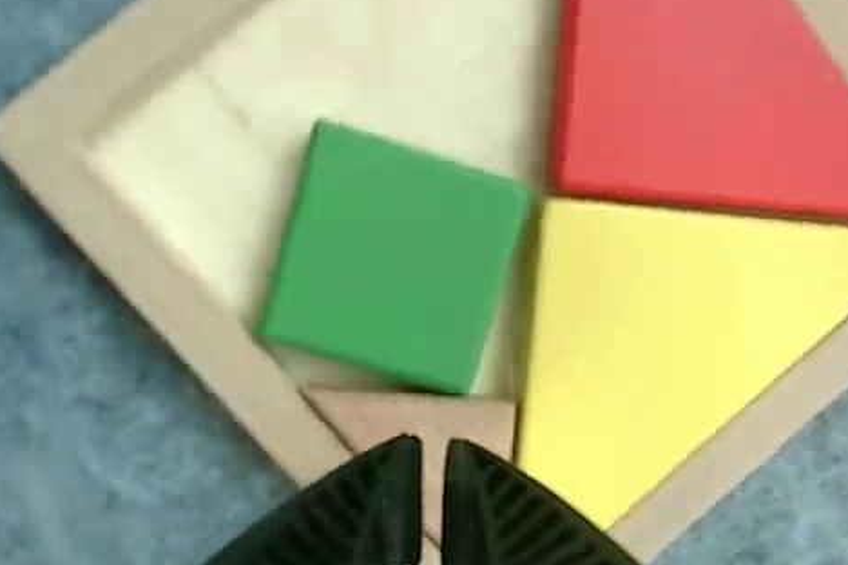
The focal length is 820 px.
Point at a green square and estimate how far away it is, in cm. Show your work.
Position in the image: (392, 254)
Opposite edges: (359, 368), (428, 152)
Apparent size = √((428 - 359)² + (368 - 152)²) = 227 px
Physical size ≈ 3.6 cm
Distance from the camera = focal length × physical size / apparent size = 820 × 3.6 / 227 = 13.0 cm
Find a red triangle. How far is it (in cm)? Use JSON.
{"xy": [691, 71], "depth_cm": 13.5}
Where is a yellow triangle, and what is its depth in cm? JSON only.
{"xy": [671, 323], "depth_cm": 13.9}
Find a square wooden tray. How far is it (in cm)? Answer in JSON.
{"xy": [75, 145], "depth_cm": 12.4}
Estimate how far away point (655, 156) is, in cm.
13.6
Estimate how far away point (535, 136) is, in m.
0.140
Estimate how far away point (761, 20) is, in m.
0.136
